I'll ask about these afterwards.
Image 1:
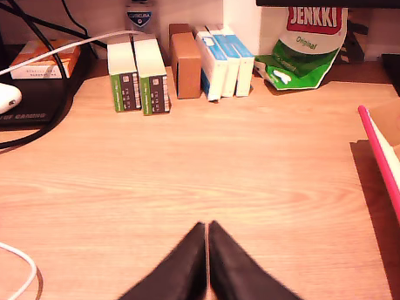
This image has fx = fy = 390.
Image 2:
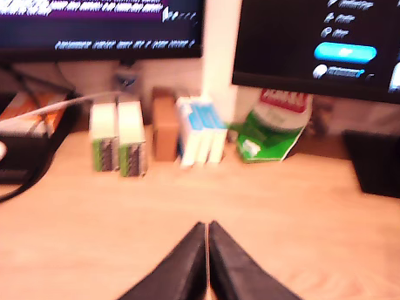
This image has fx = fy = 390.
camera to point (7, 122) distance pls 54.2 cm
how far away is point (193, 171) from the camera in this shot 57.1 cm
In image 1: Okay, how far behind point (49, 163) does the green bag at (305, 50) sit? 14.6 cm
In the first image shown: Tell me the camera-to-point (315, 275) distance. 26.9 cm
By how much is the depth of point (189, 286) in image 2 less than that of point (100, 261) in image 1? 19.1 cm
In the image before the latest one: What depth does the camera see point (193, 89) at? 49.4 cm
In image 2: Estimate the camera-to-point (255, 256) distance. 41.4 cm
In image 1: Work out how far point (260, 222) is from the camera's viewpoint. 31.3 cm
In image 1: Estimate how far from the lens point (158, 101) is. 45.4 cm
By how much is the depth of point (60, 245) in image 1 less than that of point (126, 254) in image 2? 10.6 cm
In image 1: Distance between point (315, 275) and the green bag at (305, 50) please 34.9 cm
